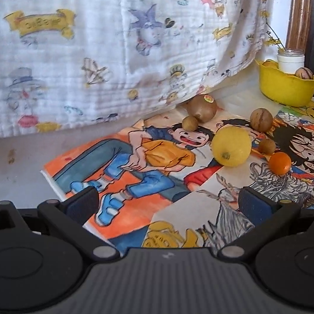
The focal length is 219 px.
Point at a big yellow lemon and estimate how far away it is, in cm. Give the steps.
Location: (231, 146)
Edges: (226, 167), (234, 126)
Span in pixels = sqrt((234 - 226)**2 + (167 - 126)**2) = 42 px
Actual span ~ 5.5 cm
Depth = focal length * actual span / span in pixels = 219 * 5.5 / 42 = 28.7 cm
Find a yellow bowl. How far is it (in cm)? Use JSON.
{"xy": [289, 85], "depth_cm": 49.4}
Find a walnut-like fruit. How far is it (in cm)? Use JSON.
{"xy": [261, 119], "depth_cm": 38.5}
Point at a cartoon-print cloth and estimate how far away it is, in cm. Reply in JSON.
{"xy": [96, 27], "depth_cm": 20.1}
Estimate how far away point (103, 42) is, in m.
0.213
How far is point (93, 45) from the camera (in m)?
0.207
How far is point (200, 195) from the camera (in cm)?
23.9
